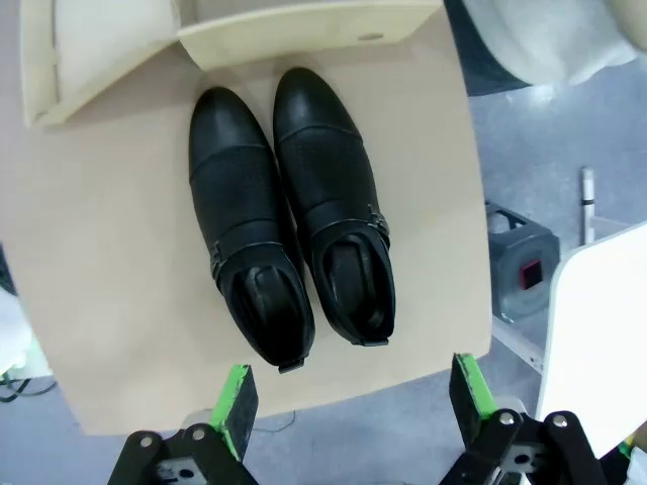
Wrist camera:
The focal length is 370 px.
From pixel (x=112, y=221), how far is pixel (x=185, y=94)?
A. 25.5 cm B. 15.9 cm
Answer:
B.
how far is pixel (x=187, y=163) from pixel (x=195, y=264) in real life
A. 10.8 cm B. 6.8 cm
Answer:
A.
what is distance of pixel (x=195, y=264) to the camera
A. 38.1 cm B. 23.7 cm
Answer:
A.
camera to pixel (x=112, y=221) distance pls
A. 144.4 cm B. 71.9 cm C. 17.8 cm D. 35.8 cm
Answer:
D.
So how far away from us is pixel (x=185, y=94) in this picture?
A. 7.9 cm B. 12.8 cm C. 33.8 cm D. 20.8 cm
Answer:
C.
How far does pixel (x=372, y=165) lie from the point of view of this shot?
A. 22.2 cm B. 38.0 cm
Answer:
B.
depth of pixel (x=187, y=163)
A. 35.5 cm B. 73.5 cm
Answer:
A.
